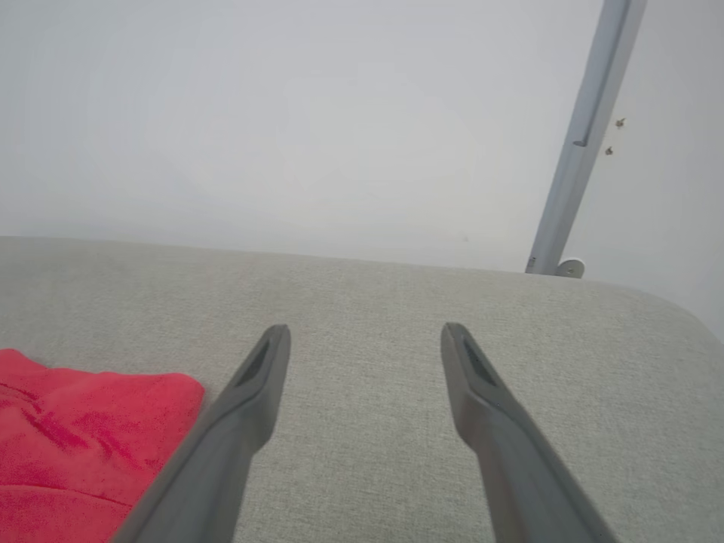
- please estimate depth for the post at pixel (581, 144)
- Maybe 524 millimeters.
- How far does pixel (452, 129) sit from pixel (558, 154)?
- Roughly 155 millimeters.
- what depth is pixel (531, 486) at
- Roughly 61 millimeters from the viewpoint.
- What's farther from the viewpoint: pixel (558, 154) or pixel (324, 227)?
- Pixel (324, 227) sits farther back.
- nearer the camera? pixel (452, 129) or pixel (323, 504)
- Pixel (323, 504) is in front.
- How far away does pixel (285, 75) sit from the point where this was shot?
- It's roughly 506 millimeters from the lens.
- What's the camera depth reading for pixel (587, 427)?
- Depth: 269 millimeters.
